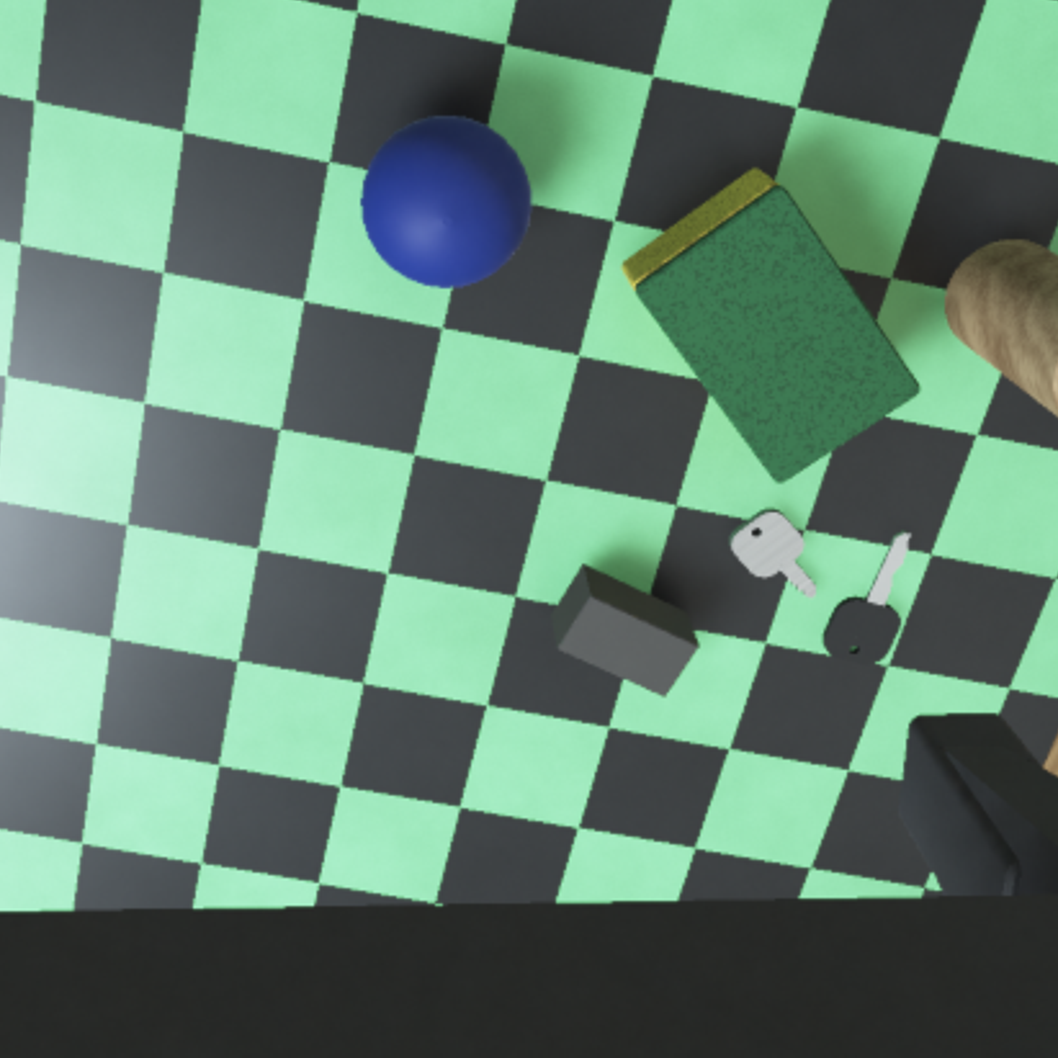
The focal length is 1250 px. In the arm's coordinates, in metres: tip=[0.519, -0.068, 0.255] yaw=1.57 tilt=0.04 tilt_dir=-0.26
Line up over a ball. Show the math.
Ball: pixel (446, 202)
Spot straight below the gripper: (426, 200)
Offset right in the image ≈ 0.006 m
Offset up in the image ≈ 0.000 m
Image right, in the arm's axes = (cos(yaw), sin(yaw)) = (cos(1.57), sin(1.57)) = (0.001, 1.000)
Image up, in the arm's axes = (-sin(yaw), cos(yaw)) = (-1.000, 0.001)
Move = offset right × image right + offset up × image up = 0.006 × (0.001, 1.000) + 0.000 × (-1.000, 0.001) = (0.000, 0.006) m
New position = tip + move = (0.519, -0.068) + (0.000, 0.006) = (0.519, -0.062) m
Length of the move = √(0.000² + 0.006²) = 0.006 m
Lined up already (within 0.02 m)? 0.006 < 0.02, so yes
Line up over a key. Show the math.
Key: pixel (770, 549)
Spot straight below the gripper: (426, 200)
Offset right in the image ≈ 0.132 m
Offset up in the image ≈ -0.149 m
Image right, in the arm's axes = (cos(yaw), sin(yaw)) = (cos(1.57), sin(1.57)) = (0.001, 1.000)
Image up, in the arm's axes = (-sin(yaw), cos(yaw)) = (-1.000, 0.001)
Move = offset right × image right + offset up × image up = 0.132 × (0.001, 1.000) + (-0.149) × (-1.000, 0.001) = (0.149, 0.132) m
New position = tip + move = (0.519, -0.068) + (0.149, 0.132) = (0.668, 0.064) m
Length of the move = √(0.149² + 0.132²) = 0.199 m
Lined up already (within 0.02 m)? 0.199 ≥ 0.02, so no
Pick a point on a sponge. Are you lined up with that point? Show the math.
Sponge: pixel (770, 325)
Spot straight below the gripper: (426, 200)
Offset right in the image ≈ 0.115 m
Offset up in the image ≈ -0.048 m
Image right, in the arm's axes = (cos(yaw), sin(yaw)) = (cos(1.57), sin(1.57)) = (0.001, 1.000)
Image up, in the arm's axes = (-sin(yaw), cos(yaw)) = (-1.000, 0.001)
Move = offset right × image right + offset up × image up = 0.115 × (0.001, 1.000) + (-0.048) × (-1.000, 0.001) = (0.048, 0.115) m
New position = tip + move = (0.519, -0.068) + (0.048, 0.115) = (0.567, 0.047) m
Length of the move = √(0.048² + 0.115²) = 0.125 m
Lined up (within 0.02 m)? 0.125 ≥ 0.02, so no
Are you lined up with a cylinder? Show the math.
Cylinder: pixel (1054, 333)
Spot straight below the gripper: (426, 200)
Offset right in the image ≈ 0.191 m
Offset up in the image ≈ -0.038 m
Image right, in the arm's axes = (cos(yaw), sin(yaw)) = (cos(1.57), sin(1.57)) = (0.001, 1.000)
Image up, in the arm's axes = (-sin(yaw), cos(yaw)) = (-1.000, 0.001)
Move = offset right × image right + offset up × image up = 0.191 × (0.001, 1.000) + (-0.038) × (-1.000, 0.001) = (0.038, 0.191) m
New position = tip + move = (0.519, -0.068) + (0.038, 0.191) = (0.557, 0.123) m
Length of the move = √(0.038² + 0.191²) = 0.195 m
Lined up (within 0.02 m)? 0.195 ≥ 0.02, so no
